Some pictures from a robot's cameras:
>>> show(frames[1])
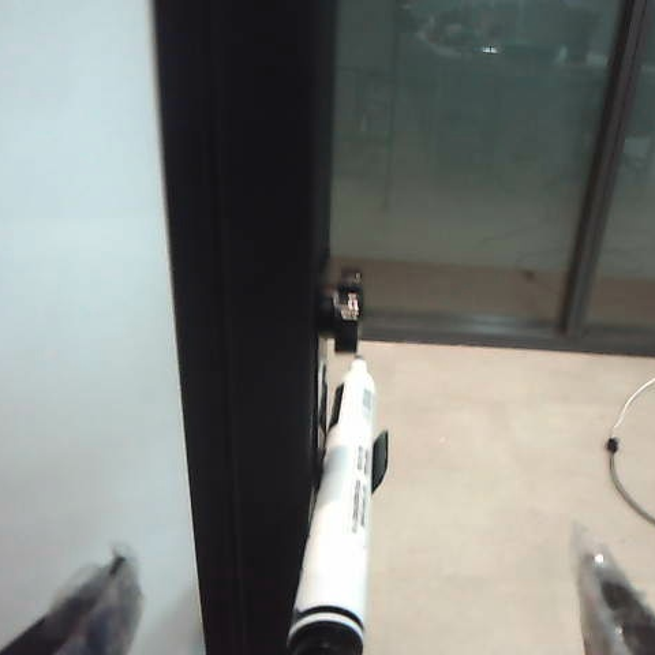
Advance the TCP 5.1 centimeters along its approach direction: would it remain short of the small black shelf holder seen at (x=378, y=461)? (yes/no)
Yes

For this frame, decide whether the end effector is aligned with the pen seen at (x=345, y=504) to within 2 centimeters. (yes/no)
No

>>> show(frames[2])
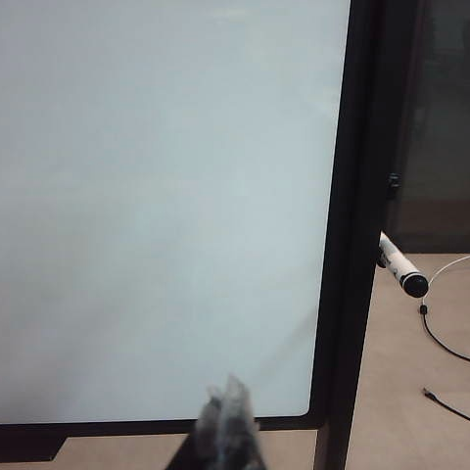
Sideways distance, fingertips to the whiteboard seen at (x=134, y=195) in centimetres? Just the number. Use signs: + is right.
-8.5

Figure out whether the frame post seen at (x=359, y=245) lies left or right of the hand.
right

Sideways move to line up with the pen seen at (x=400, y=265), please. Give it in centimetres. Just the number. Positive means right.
+9.3

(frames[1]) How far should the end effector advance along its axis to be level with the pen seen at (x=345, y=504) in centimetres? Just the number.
4.7

